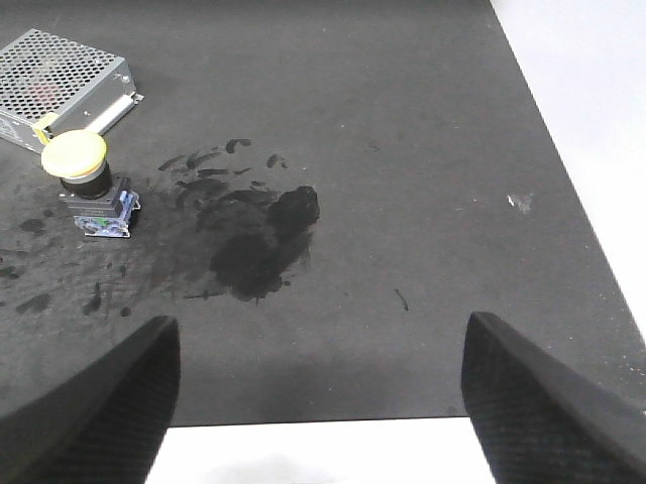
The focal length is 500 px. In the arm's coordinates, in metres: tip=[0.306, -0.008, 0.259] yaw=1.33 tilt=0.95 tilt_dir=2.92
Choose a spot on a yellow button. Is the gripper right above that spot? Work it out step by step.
Yellow button: at (75, 153)
Where the gripper would land: (321, 459)
Gap right in the image ~ -0.155 m
Gap up in the image ~ 0.168 m
Image right, in the arm's axes = (cos(yaw), sin(yaw)) = (cos(1.33), sin(1.33)) = (0.238, 0.971)
Image up, in the arm's axes = (-sin(yaw), cos(yaw)) = (-0.971, 0.238)
Move = gap right * image right + gap up * image up = -0.155 * (0.238, 0.971) + 0.168 * (-0.971, 0.238) = (-0.200, -0.111) m
New position = tip + move = (0.306, -0.008) + (-0.200, -0.111) = (0.106, -0.119) m
Distance to move = sqrt((-0.200)**2 + (-0.111)**2) = 0.229 m
Lined up (within 0.02 m)? 0.229 >= 0.02, so no
